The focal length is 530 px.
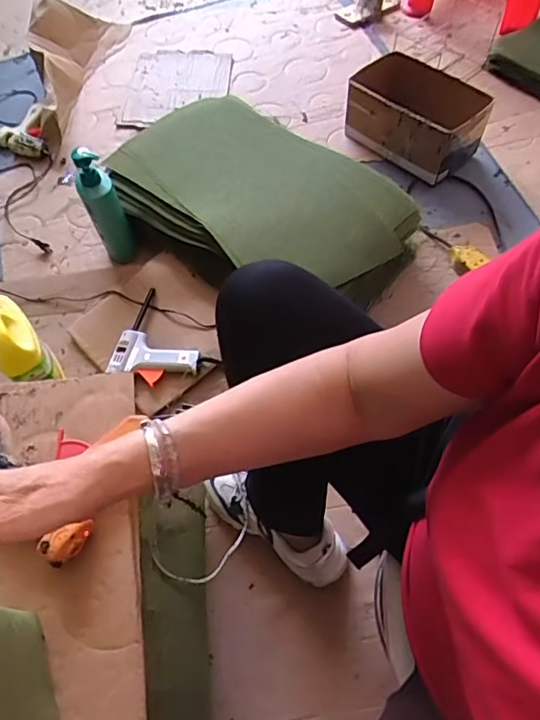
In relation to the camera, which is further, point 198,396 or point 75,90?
point 75,90

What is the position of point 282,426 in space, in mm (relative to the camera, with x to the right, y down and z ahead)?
(9, 50, 395)

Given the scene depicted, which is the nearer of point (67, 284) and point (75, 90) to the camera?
point (67, 284)

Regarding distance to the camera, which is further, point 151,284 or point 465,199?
point 465,199

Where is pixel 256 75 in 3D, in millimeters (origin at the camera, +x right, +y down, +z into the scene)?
(-37, -772, 1423)

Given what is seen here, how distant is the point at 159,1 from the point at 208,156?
0.91m

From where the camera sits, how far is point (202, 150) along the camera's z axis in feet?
3.44

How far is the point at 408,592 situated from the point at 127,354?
26.25 inches

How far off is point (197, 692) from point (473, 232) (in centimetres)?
99.7

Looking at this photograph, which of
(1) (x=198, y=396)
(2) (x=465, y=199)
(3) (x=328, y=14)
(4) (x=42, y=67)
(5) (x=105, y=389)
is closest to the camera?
(5) (x=105, y=389)

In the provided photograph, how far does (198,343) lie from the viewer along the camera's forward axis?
1.01 metres

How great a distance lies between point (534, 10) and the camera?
150.0cm

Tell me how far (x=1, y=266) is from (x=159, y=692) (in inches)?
34.98

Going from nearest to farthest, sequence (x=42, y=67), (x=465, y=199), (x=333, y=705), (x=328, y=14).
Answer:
(x=333, y=705)
(x=465, y=199)
(x=42, y=67)
(x=328, y=14)

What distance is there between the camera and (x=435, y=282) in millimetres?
1086

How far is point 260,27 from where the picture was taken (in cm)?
151.0

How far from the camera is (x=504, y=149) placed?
1.27 m

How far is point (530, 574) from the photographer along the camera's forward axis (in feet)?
0.94

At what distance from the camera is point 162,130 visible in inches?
42.61

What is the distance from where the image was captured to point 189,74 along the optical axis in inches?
55.24

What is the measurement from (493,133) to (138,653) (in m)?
1.34

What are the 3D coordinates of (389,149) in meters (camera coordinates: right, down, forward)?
(0.279, -0.493, 1.225)

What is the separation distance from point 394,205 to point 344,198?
11.0 centimetres
